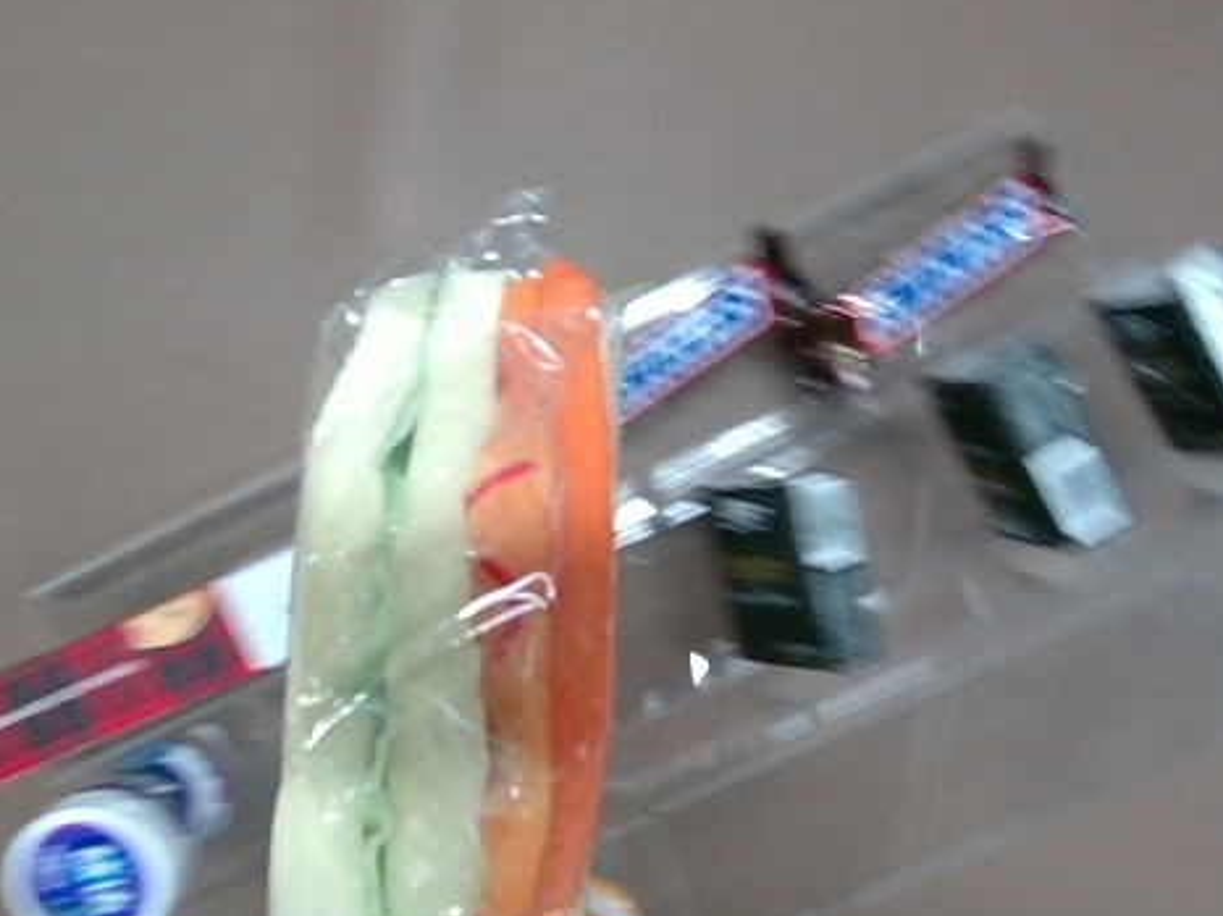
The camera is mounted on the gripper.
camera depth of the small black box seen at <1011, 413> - 35 cm
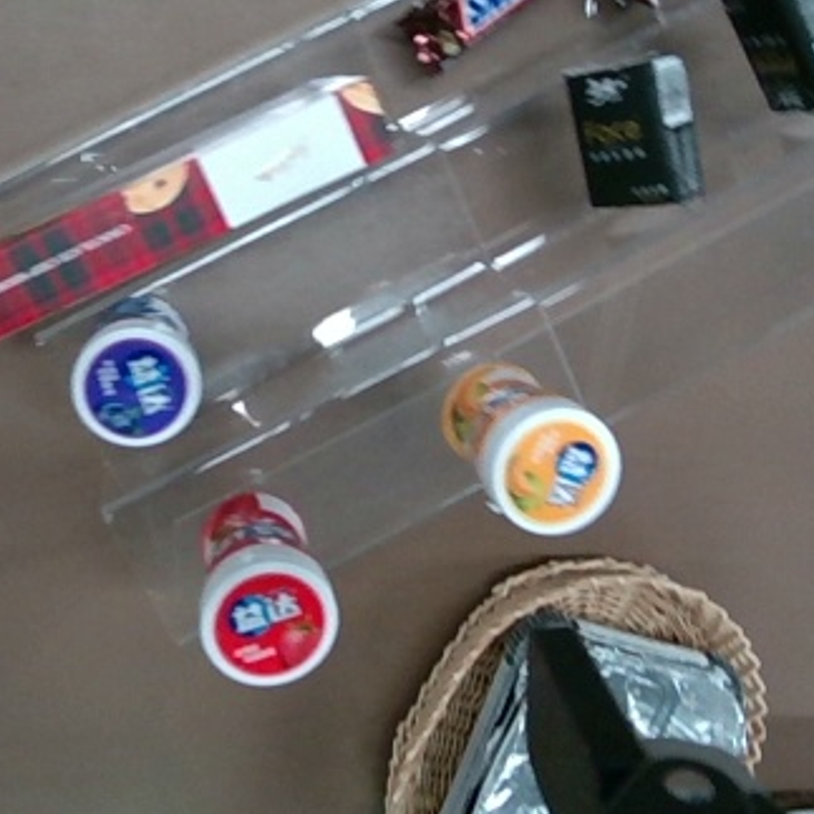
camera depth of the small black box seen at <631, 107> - 47 cm
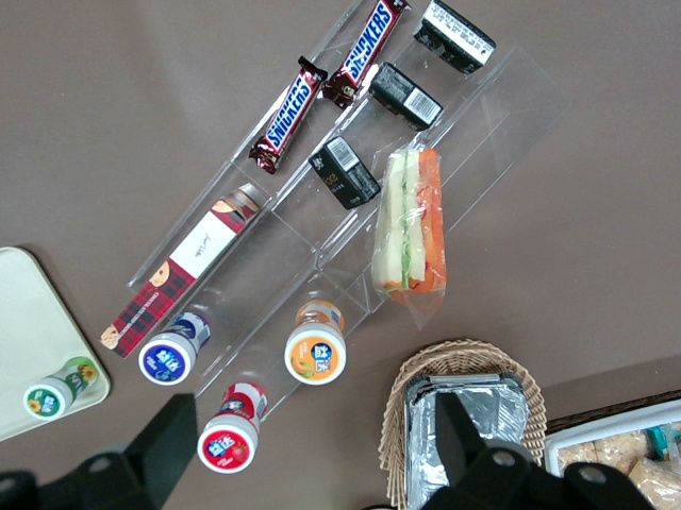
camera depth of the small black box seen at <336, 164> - 41 cm
